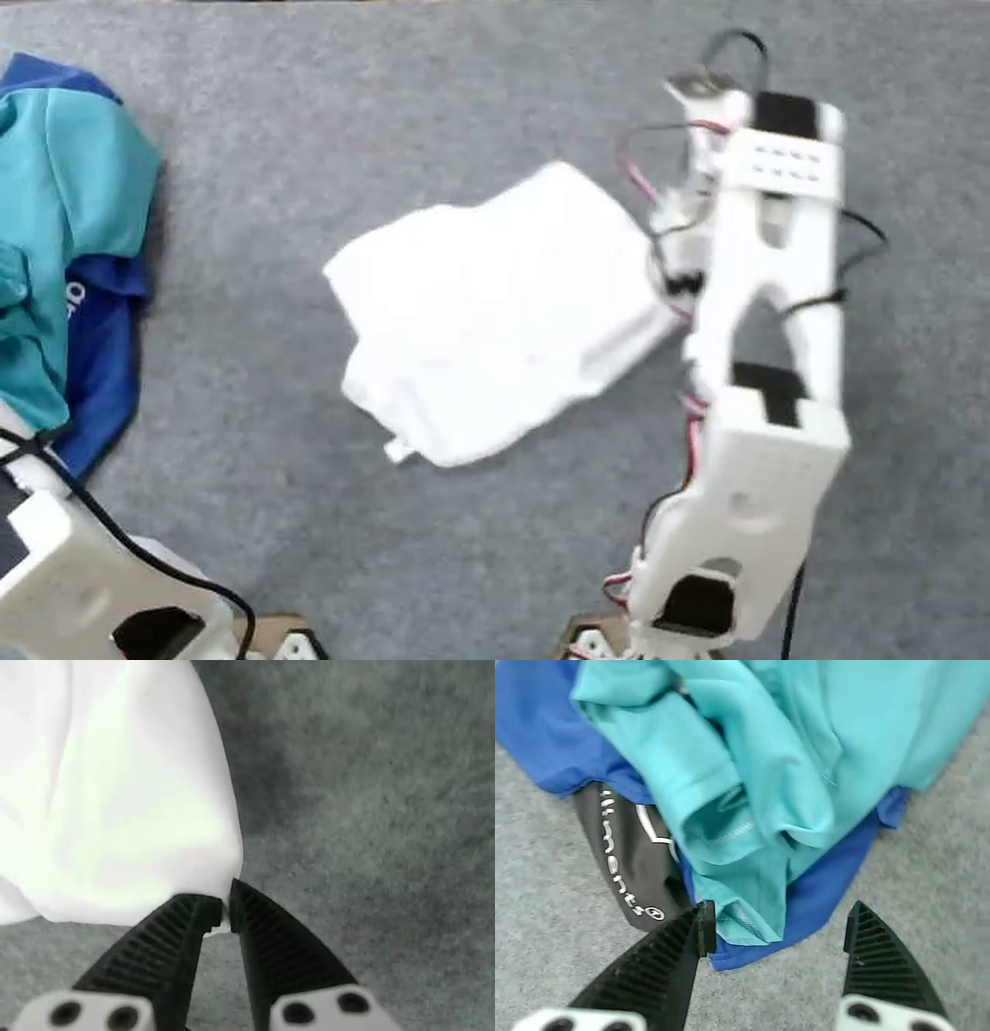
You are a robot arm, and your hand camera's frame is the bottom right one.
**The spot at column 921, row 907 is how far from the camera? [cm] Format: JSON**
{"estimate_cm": 25.0}

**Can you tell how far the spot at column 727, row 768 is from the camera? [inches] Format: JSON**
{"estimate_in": 6.4}

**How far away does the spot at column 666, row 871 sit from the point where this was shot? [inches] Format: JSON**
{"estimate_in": 8.9}

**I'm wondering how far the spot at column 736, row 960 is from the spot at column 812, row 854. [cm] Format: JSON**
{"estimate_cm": 9.6}

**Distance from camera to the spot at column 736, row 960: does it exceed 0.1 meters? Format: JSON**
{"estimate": true}

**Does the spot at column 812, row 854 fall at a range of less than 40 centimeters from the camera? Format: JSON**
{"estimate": true}

